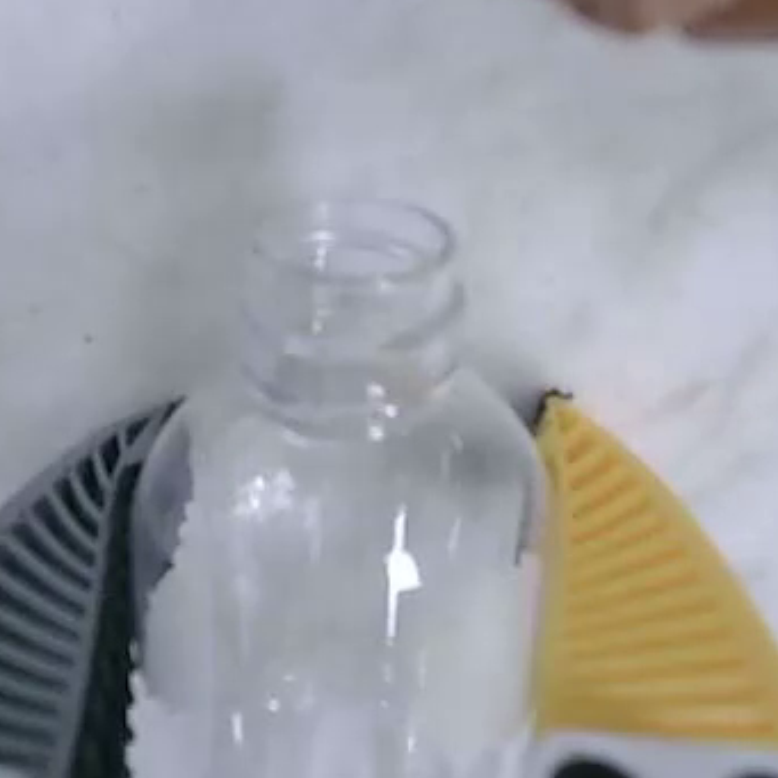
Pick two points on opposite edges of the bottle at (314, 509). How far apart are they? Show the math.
Real size ~ 5.1 cm
Edge pixels: (135, 513), (541, 505)
Size in the image = sqrt((541 - 135)**2 + (513 - 505)**2) = 406 px
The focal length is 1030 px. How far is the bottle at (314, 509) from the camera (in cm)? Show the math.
Distance from the camera = focal length * real size / size in the image = 1030 * 5.1 / 406 = 12.9 cm
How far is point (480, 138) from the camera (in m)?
0.111
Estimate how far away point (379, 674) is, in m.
0.120
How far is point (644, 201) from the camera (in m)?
0.114
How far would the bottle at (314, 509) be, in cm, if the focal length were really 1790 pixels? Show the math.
Distance from the camera = focal length * real size / size in the image = 1790 * 5.1 / 406 = 22.5 cm
